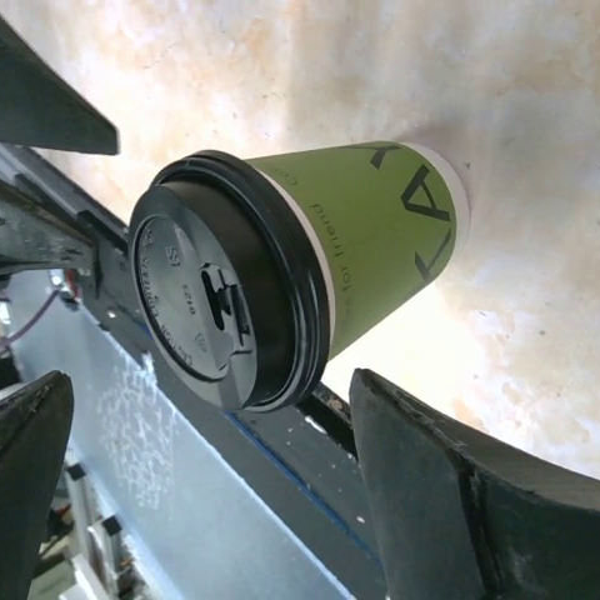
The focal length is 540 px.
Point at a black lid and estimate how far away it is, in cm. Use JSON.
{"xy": [230, 281], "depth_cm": 15.3}
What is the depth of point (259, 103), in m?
0.291
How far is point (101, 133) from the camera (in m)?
0.239
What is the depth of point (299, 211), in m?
0.156
